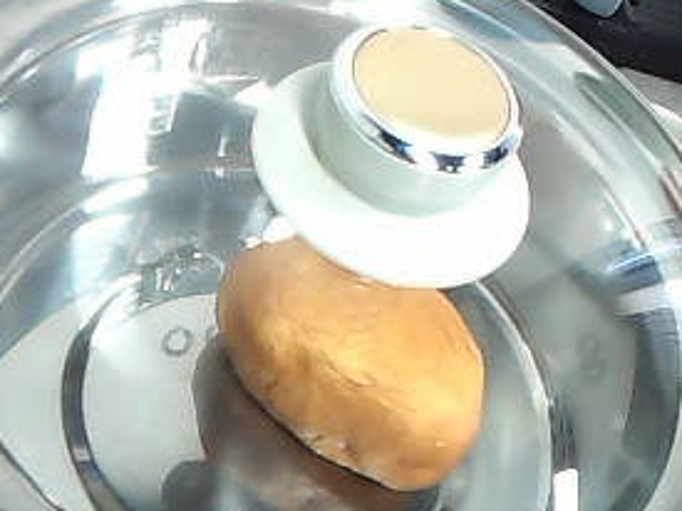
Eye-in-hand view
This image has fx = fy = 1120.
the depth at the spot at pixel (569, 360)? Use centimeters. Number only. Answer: 39.4
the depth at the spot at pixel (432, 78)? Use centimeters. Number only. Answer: 26.2
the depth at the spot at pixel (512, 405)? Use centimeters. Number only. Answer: 40.1
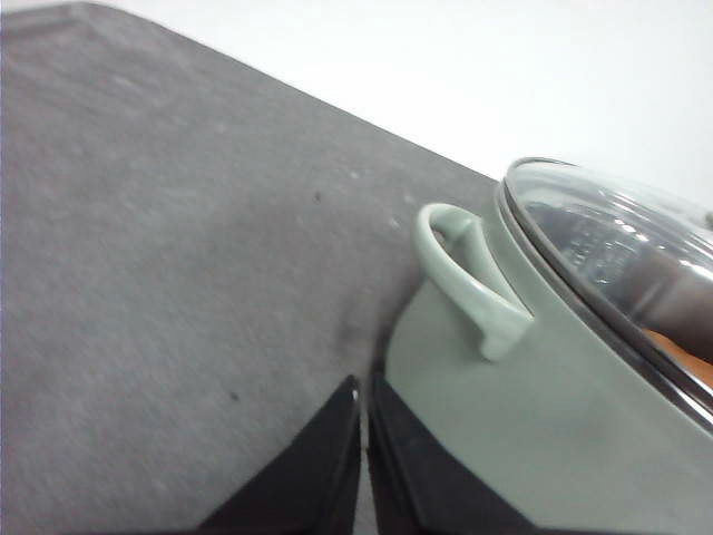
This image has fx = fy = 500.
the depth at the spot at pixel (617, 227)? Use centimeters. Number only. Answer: 33.0
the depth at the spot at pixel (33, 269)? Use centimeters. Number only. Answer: 26.8
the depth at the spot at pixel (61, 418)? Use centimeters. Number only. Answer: 21.3
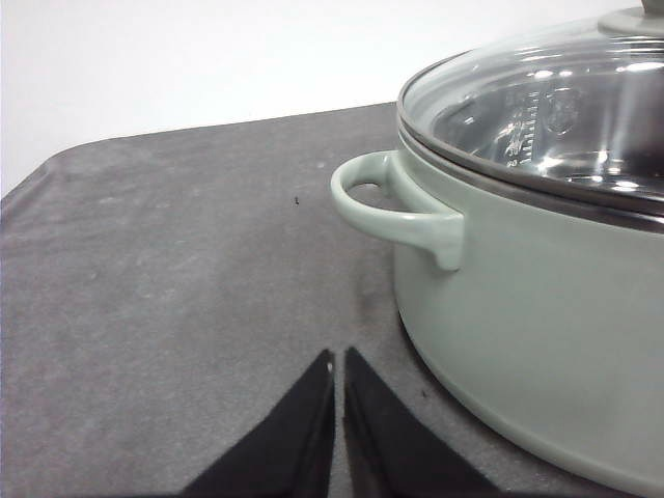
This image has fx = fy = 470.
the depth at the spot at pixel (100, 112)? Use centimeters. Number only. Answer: 70.1
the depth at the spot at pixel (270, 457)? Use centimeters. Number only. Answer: 7.8
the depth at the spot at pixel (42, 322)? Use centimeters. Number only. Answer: 35.4
